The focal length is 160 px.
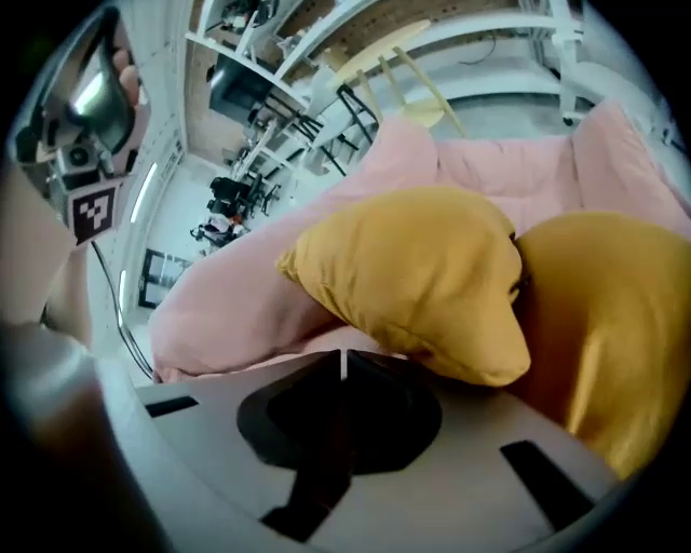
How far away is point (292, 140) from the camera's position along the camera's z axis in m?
2.454

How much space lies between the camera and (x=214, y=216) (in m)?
3.358

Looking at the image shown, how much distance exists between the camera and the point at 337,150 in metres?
1.366

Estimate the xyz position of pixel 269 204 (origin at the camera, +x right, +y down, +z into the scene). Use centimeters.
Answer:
(-156.0, -143.8, 302.1)

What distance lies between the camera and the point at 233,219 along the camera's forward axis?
4301 mm

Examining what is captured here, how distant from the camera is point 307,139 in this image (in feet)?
6.499

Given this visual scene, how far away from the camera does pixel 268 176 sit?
3.873 meters

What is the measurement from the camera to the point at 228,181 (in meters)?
2.413

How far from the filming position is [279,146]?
8.715 feet

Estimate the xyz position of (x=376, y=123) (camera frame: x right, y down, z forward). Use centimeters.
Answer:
(31.8, -157.2, 132.5)

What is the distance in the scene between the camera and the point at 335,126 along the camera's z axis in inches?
37.57

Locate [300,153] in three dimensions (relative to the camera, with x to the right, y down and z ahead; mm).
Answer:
(-913, -2460, 2818)
